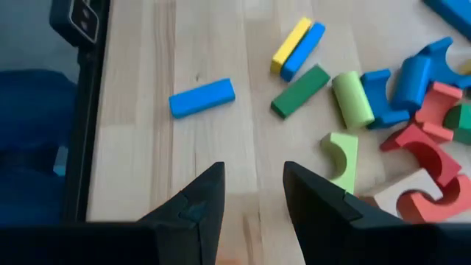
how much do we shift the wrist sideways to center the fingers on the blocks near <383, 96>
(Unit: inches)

6.3 inches right

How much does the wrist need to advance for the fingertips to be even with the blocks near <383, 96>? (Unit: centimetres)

17.4 centimetres

